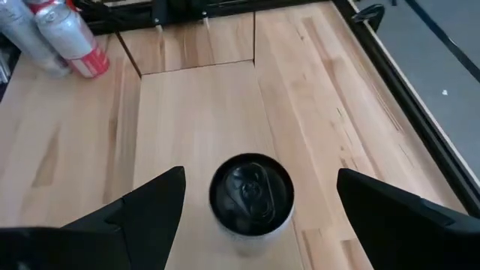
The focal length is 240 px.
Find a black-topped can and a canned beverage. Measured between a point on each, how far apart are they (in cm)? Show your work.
Black-topped can: pixel (252, 193), depth: about 15.5 cm
Canned beverage: pixel (65, 31), depth: about 39.4 cm
Gap in the image plane: about 36.4 cm
Depth gap = 39.4 - 15.5 = 23.9 cm
Straight-line distance = sqrt(gap in the image plane^2 + depth gap^2) = sqrt(36.4^2 + 23.9^2) = 43.5 cm
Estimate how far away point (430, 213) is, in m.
0.066
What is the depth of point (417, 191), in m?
0.349
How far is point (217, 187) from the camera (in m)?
0.158
